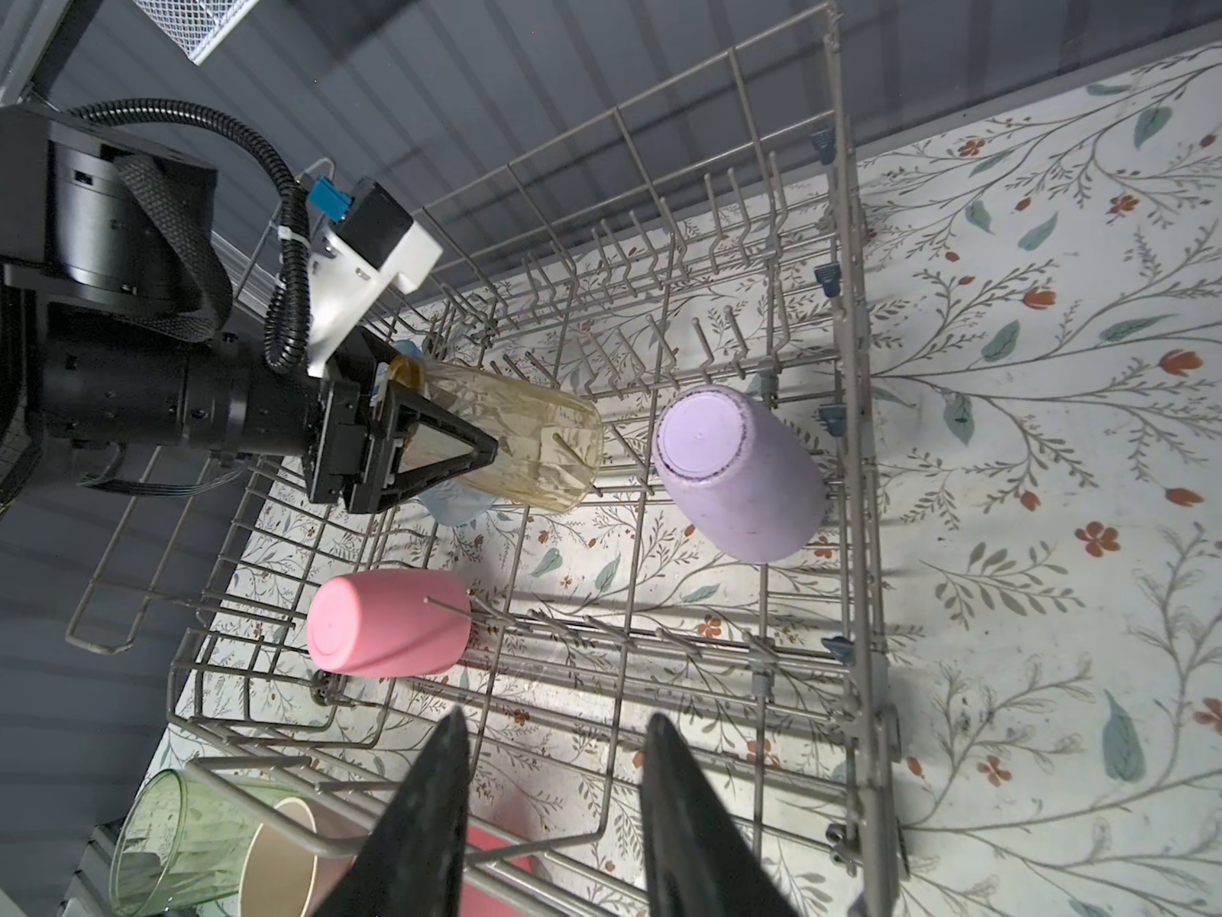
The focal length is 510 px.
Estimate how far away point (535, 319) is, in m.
0.60
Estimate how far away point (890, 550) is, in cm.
31.5
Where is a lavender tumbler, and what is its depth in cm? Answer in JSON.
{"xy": [736, 469], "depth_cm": 23.5}
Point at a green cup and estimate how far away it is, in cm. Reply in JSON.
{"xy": [186, 832], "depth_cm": 35.8}
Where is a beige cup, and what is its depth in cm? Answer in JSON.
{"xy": [288, 880], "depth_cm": 36.4}
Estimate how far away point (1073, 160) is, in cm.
35.3
